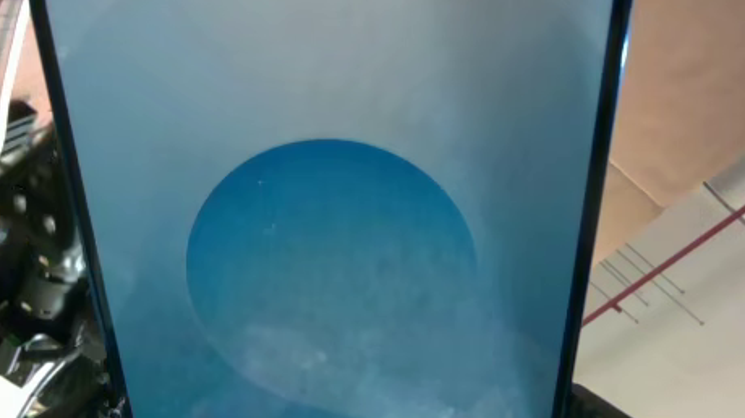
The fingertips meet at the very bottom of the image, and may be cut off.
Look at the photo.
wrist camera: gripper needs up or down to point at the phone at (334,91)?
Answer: Up.
